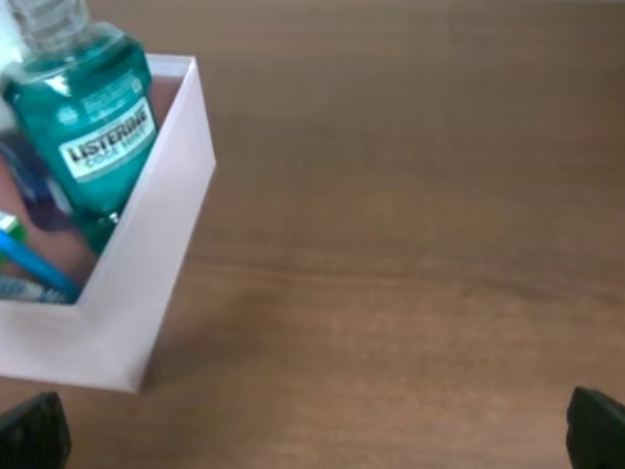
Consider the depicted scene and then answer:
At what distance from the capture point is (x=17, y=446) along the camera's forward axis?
0.080 metres

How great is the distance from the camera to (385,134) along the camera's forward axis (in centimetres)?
42.1

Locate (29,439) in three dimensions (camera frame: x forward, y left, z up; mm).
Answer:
(83, 48, -35)

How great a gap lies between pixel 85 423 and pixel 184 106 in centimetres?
19.1

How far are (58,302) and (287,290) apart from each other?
0.140 m

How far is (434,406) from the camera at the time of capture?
274 mm

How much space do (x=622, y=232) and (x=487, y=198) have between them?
0.311 ft

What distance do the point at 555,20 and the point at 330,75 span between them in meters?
0.273

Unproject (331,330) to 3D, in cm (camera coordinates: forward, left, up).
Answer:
(30.3, -1.2, -5.8)

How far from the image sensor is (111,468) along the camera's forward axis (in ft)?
0.826

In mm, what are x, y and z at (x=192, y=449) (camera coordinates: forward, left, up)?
(258, 63, -113)

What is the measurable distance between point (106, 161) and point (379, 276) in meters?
0.183

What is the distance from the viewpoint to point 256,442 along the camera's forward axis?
0.856ft

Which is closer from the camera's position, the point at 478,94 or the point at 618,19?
the point at 478,94

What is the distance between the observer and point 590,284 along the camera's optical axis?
1.071 ft

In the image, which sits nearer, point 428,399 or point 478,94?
point 428,399

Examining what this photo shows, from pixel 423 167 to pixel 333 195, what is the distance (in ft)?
0.257

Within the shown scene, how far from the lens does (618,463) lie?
7.4 cm

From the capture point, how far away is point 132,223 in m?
0.243

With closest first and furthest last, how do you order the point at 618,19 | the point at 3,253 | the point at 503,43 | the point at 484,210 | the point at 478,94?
1. the point at 3,253
2. the point at 484,210
3. the point at 478,94
4. the point at 503,43
5. the point at 618,19

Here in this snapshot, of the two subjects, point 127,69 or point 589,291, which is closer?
point 127,69

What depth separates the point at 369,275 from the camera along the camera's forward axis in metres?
0.329

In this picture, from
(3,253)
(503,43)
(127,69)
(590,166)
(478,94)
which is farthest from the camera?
(503,43)
